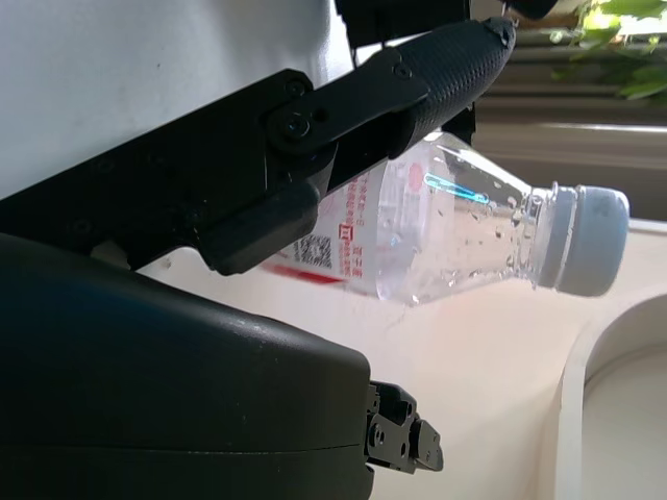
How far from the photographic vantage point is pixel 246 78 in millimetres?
212

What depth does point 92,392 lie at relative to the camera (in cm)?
5.0

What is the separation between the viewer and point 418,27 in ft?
0.84

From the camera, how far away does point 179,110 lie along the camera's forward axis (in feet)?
0.57

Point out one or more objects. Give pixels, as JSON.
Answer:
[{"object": "cap", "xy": [588, 241]}, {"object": "bottle", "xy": [459, 228]}]

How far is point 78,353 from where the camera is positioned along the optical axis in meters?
0.05
